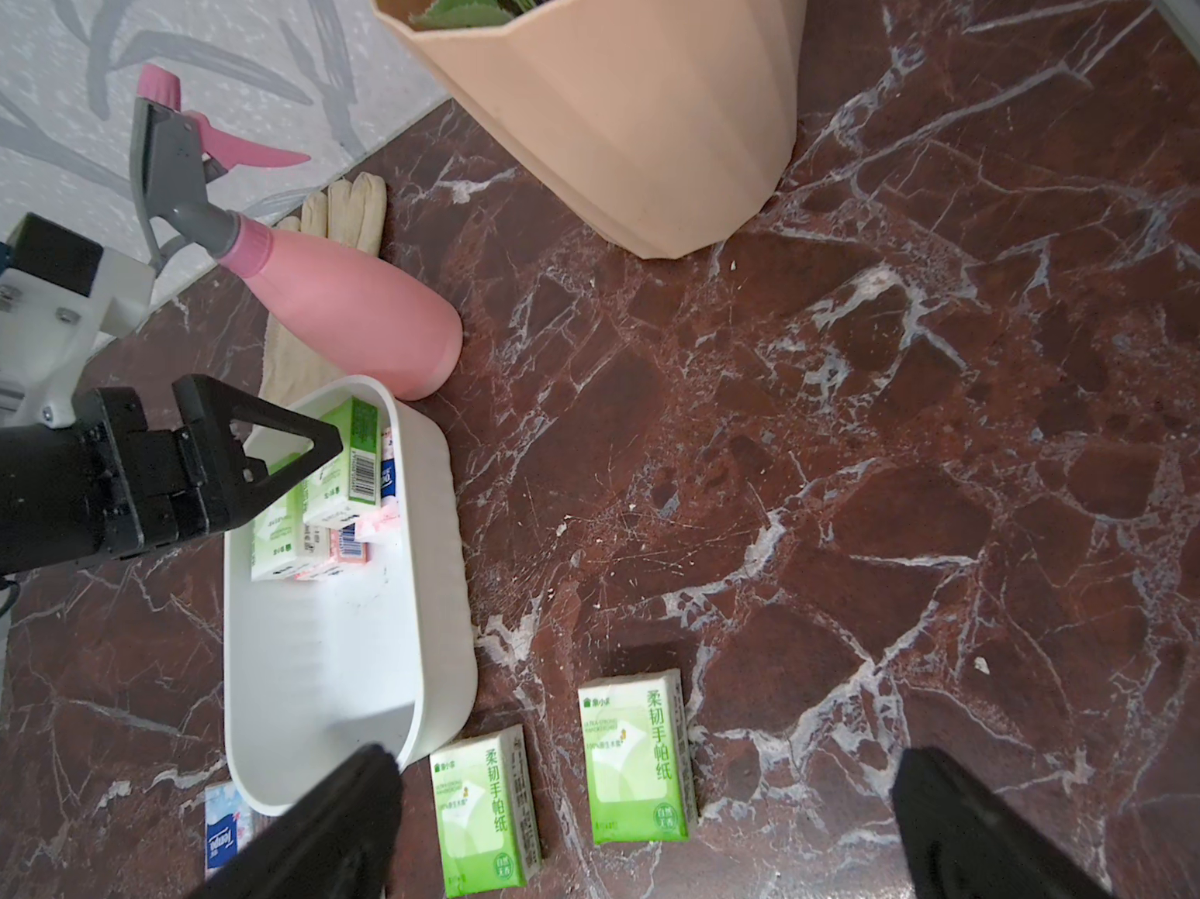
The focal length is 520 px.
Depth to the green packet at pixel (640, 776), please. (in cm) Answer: 27.2 centimetres
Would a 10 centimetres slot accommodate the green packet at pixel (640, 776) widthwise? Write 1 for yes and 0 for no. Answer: 1
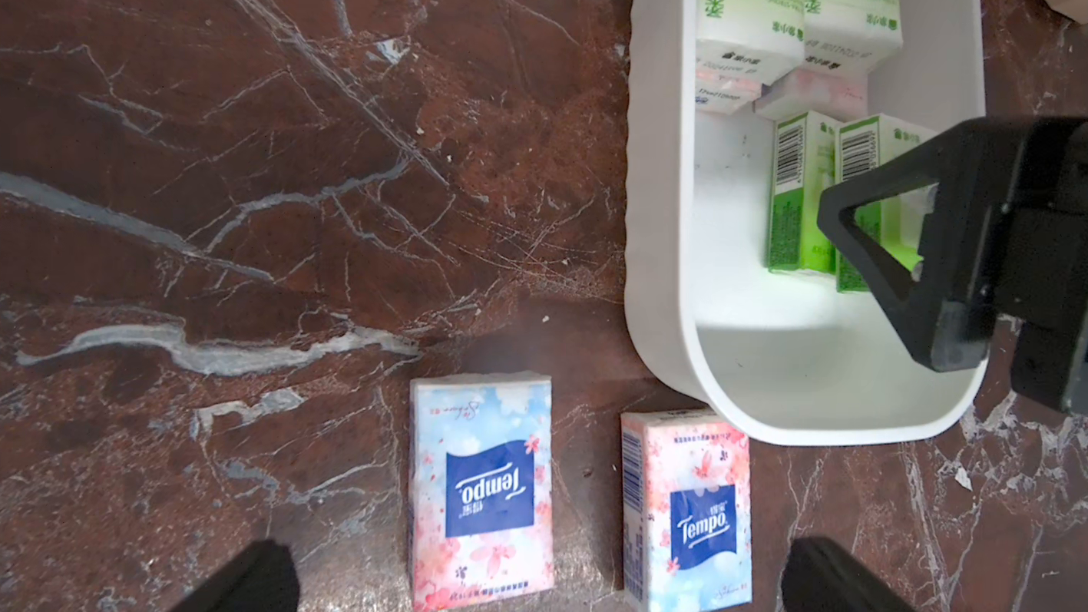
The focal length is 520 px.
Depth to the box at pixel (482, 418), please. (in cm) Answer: 18.6 centimetres
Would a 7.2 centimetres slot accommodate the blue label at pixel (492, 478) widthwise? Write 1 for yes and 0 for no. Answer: 1
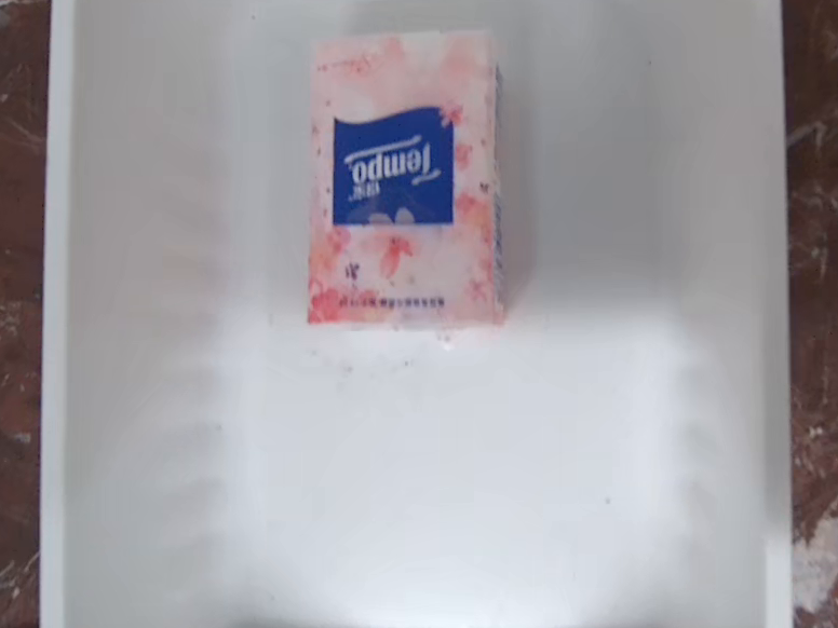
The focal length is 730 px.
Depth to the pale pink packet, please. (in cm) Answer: 19.3 centimetres
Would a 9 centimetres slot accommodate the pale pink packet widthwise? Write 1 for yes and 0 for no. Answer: 1
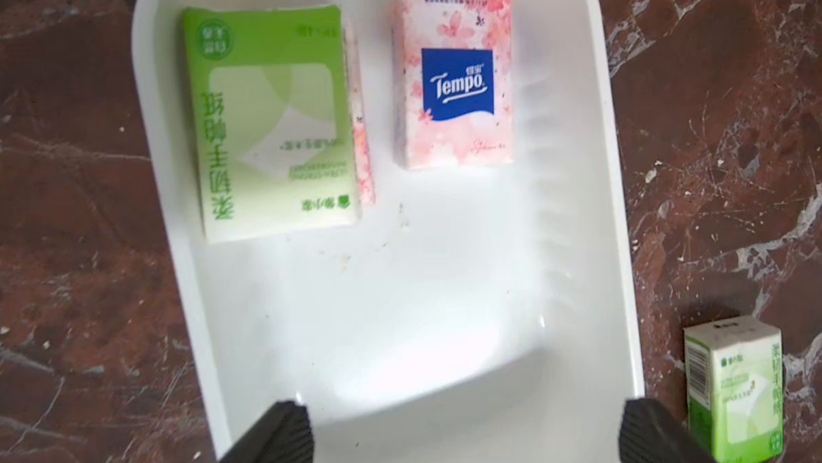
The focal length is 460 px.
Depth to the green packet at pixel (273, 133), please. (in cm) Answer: 15.5 centimetres
